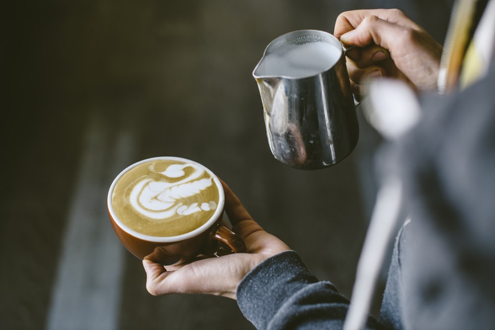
Tip to tip, the stainless steel milk pitcher measures about 4.6 in.
The brown ceramic coffee cup at 171,211 has a width of 3.7 in.
The vector from the brown ceramic coffee cup at 171,211 to the stainless steel milk pitcher at 307,99 has a length of 6.0 in.
